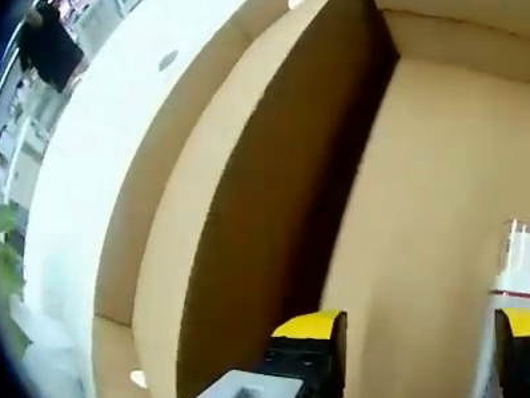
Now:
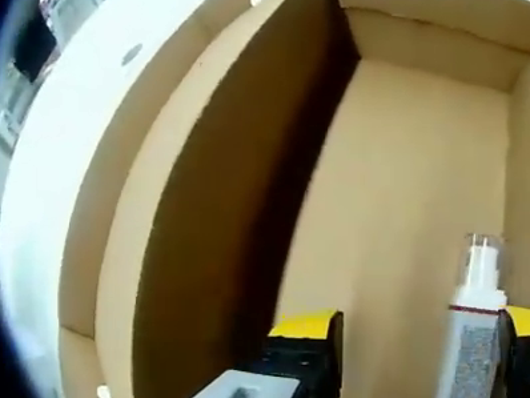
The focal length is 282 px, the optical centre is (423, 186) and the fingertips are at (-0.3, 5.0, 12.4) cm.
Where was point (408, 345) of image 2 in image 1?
[448, 330]
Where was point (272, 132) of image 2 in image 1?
[319, 130]
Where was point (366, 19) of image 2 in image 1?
[403, 19]
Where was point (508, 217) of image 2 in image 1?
out of view
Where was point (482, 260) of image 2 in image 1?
[521, 245]
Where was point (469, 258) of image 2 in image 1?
[509, 244]
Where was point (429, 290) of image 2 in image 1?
[470, 277]
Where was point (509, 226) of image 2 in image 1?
out of view
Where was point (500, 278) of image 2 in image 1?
out of view
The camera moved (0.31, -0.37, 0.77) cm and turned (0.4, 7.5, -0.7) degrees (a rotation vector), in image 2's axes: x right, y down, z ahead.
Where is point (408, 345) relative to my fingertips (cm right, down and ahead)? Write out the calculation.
In image 1: (448, 330)
Lens distortion: too large to triangulate
Estimated depth: about 14.0 cm
Right of the camera: about -0.8 cm
Down from the camera: about 8.9 cm
Offset = (right, down, depth) - fingertips = (-0.8, 8.9, 14.0) - (-0.3, 5.0, 12.4) = (-0.5, 3.9, 1.6) cm
If I closed now, would that point be between the fingertips? no
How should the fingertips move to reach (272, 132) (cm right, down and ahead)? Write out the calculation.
In image 1: (319, 130)
Lens distortion: too large to triangulate
Estimated depth: about 13.2 cm
Right of the camera: about -8.0 cm
Down from the camera: about -2.9 cm
Offset = (right, down, depth) - fingertips = (-8.0, -2.9, 13.2) - (-0.3, 5.0, 12.4) = (-7.7, -7.9, 0.8) cm
If I closed now, would that point be between the fingertips? no
